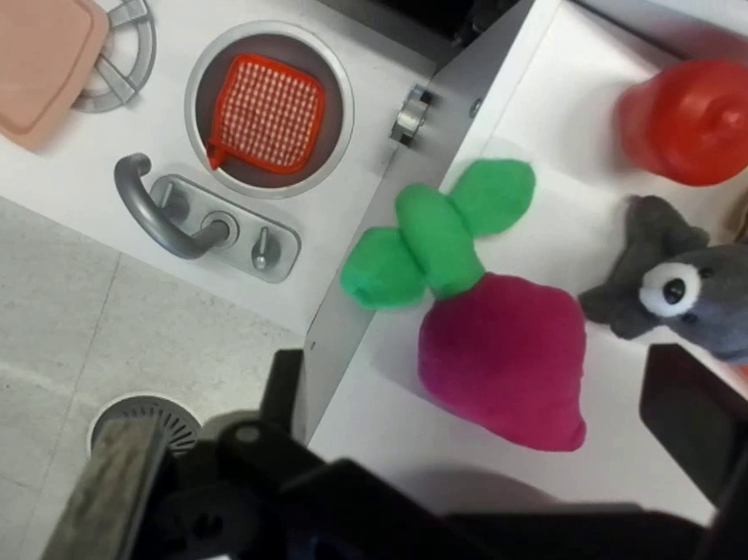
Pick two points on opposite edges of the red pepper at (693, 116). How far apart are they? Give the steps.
Actual span: about 4.1 cm
Opposite edges: (668, 67), (727, 179)
Apparent span = sqrt((727 - 668)^2 + (179 - 67)^2) = 127 px
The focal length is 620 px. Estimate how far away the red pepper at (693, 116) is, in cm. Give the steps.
Depth = focal length * actual span / apparent span = 620 * 4.1 / 127 = 20.0 cm
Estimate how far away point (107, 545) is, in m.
0.087
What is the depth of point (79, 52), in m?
0.572
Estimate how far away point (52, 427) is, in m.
1.202
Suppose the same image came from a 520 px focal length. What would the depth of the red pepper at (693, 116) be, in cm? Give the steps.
Depth = focal length * actual span / apparent span = 520 * 4.1 / 127 = 16.8 cm
